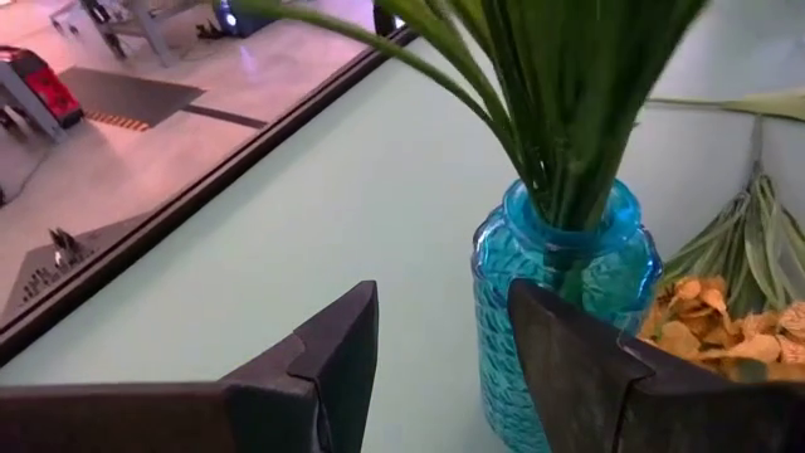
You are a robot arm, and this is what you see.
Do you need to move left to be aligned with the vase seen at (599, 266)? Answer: no
